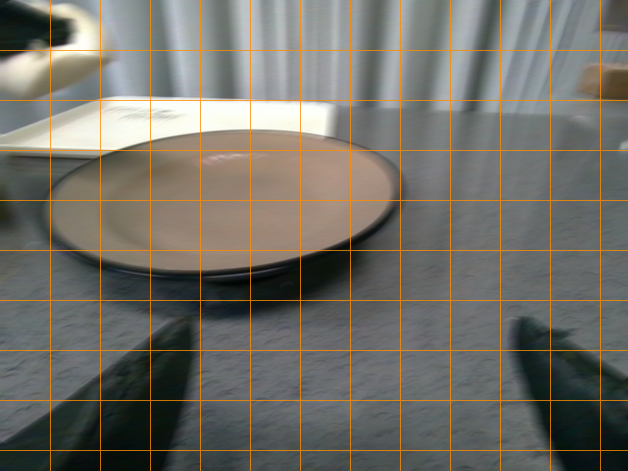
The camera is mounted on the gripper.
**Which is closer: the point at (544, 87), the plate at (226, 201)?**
plate at (226, 201)

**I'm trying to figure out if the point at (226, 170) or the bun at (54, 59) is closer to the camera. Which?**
bun at (54, 59)

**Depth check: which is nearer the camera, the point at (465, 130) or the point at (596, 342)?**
point at (596, 342)

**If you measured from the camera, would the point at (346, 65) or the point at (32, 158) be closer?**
point at (32, 158)

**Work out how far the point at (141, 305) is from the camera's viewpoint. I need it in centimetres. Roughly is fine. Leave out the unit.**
22

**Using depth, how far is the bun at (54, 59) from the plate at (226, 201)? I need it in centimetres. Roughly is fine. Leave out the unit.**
14

